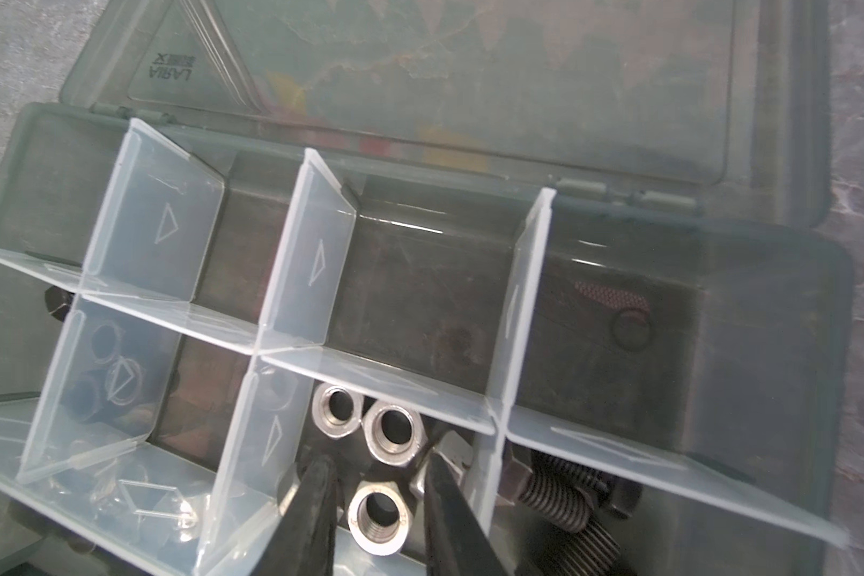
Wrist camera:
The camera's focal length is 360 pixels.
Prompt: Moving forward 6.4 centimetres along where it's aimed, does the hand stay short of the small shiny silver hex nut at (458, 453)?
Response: no

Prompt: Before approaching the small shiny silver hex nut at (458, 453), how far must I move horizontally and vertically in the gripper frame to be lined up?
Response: 3 centimetres right, 3 centimetres down

